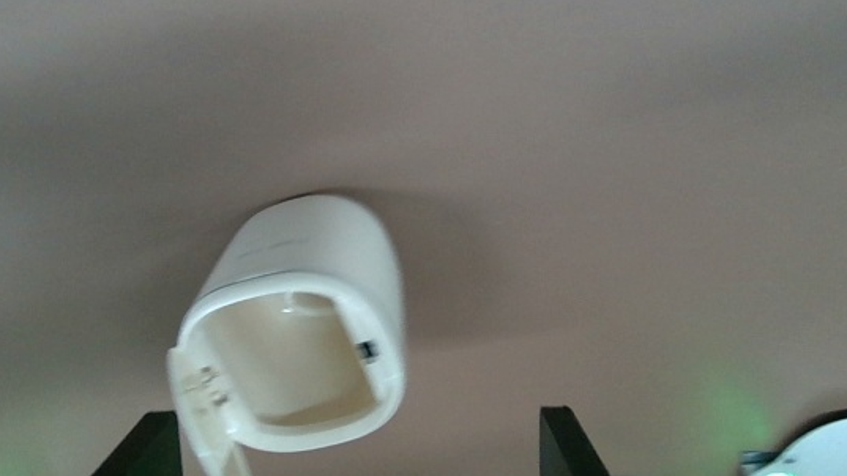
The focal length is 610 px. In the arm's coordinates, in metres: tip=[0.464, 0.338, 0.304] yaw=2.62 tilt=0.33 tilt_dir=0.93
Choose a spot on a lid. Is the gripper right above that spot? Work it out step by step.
Lid: at (221, 446)
Going straight down, the gripper lands at: (407, 77)
Error right in the image ≈ -0.126 m
Error up in the image ≈ -0.214 m
Image right, in the arm's axes = (cos(yaw), sin(yaw)) = (cos(2.62), sin(2.62)) = (-0.867, 0.498)
Image up, in the arm's axes = (-sin(yaw), cos(yaw)) = (-0.498, -0.867)
Move = error right * image right + error up * image up = -0.126 * (-0.867, 0.498) + (-0.214) * (-0.498, -0.867) = (0.216, 0.123) m
Target = tip + move = (0.464, 0.338) + (0.216, 0.123) = (0.680, 0.461) m
Distance to move = sqrt(0.216^2 + 0.123^2) = 0.249 m
Lined up (within 0.02 m)? 0.249 >= 0.02, so no
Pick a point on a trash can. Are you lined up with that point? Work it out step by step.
Trash can: at (306, 319)
Going straight down, the gripper lands at: (407, 77)
Error right in the image ≈ -0.073 m
Error up in the image ≈ -0.154 m
Image right, in the arm's axes = (cos(yaw), sin(yaw)) = (cos(2.62), sin(2.62)) = (-0.867, 0.498)
Image up, in the arm's axes = (-sin(yaw), cos(yaw)) = (-0.498, -0.867)
Move = error right * image right + error up * image up = -0.073 * (-0.867, 0.498) + (-0.154) * (-0.498, -0.867) = (0.140, 0.097) m
Target = tip + move = (0.464, 0.338) + (0.140, 0.097) = (0.604, 0.435) m
Distance to move = sqrt(0.140^2 + 0.097^2) = 0.170 m
Lined up (within 0.02 m)? 0.170 >= 0.02, so no
